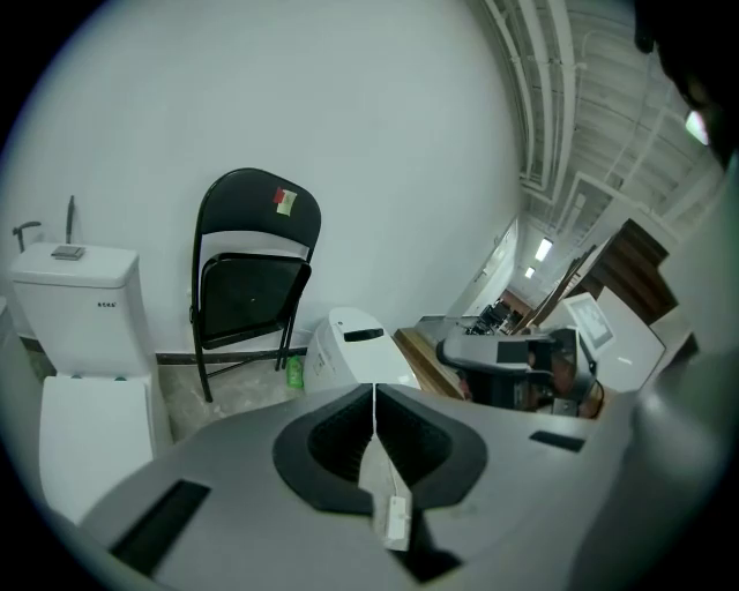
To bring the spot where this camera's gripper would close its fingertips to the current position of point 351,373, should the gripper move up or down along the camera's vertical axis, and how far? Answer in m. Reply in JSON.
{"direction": "down", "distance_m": 0.257}

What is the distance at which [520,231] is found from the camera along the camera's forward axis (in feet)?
9.46

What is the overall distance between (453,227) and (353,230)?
0.99 metres

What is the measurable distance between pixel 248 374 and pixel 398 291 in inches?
48.99

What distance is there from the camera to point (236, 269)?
471mm

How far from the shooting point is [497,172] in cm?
125.9

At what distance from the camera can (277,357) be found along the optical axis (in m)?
0.97

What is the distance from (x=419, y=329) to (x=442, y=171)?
1734 millimetres

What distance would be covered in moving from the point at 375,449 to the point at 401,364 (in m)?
0.56

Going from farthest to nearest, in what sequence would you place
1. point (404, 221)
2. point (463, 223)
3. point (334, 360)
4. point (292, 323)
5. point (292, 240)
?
1. point (463, 223)
2. point (404, 221)
3. point (292, 323)
4. point (334, 360)
5. point (292, 240)

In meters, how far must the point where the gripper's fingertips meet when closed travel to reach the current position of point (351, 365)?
0.64

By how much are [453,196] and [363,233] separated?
806mm

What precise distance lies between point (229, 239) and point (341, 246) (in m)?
0.51

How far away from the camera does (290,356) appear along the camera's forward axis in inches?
44.00

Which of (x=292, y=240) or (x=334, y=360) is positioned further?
(x=334, y=360)

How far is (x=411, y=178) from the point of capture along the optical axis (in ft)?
2.75

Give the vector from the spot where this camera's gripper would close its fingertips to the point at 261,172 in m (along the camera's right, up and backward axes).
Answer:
(-0.333, 0.422, -0.291)

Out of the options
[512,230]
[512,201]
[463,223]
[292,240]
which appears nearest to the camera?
[292,240]

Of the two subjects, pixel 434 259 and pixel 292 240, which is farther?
pixel 434 259

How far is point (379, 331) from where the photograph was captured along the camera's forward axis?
38.85 inches

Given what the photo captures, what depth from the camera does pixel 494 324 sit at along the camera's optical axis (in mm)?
4942

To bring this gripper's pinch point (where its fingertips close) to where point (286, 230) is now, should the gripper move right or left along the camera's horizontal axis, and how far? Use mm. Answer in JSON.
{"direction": "left", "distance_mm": 318}

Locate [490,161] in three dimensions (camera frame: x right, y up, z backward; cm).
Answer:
(101.8, 117.2, -110.1)

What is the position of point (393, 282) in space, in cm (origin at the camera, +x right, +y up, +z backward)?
(16.7, 11.5, -133.6)

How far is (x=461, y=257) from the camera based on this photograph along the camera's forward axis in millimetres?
1841

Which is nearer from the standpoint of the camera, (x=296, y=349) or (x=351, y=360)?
(x=351, y=360)

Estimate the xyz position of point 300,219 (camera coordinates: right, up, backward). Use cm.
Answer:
(-26.4, 28.9, -59.6)
